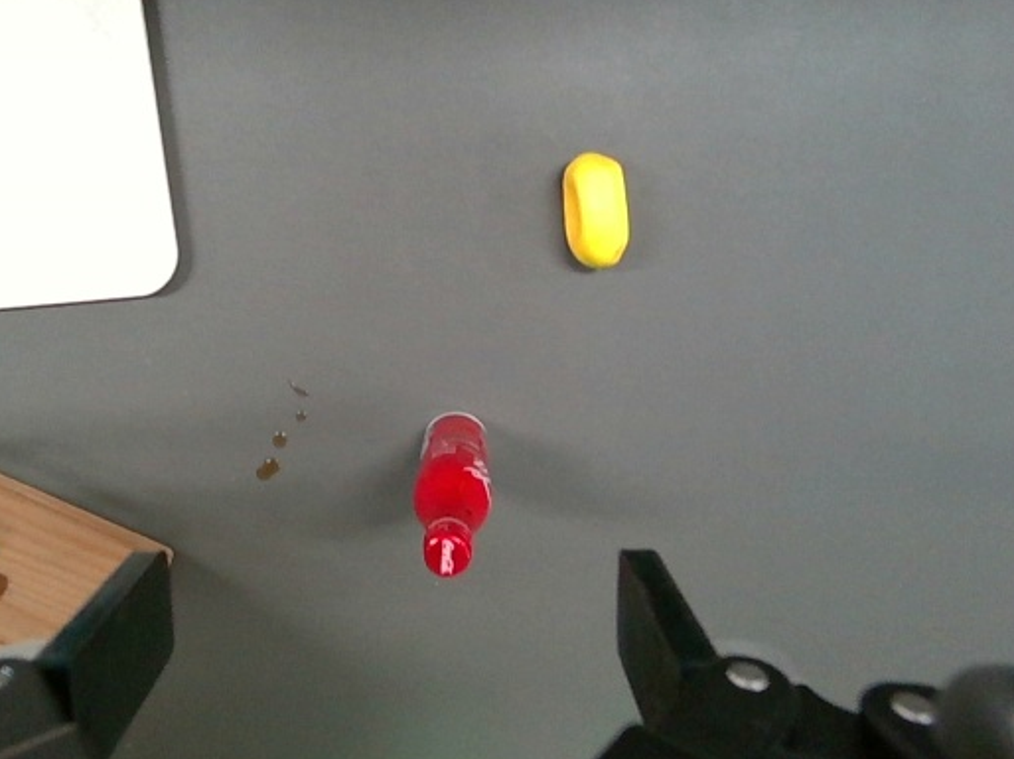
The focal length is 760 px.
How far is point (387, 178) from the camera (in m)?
0.58
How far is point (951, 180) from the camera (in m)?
0.56
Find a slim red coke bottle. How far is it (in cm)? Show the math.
Pixel: (452, 485)
Endpoints: (415, 494), (490, 494)
Apparent size = 490 - 415 = 75 px
True size ≈ 4.9 cm
Depth = focal length * true size / apparent size = 760 * 4.9 / 75 = 49.7 cm
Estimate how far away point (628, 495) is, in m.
0.61
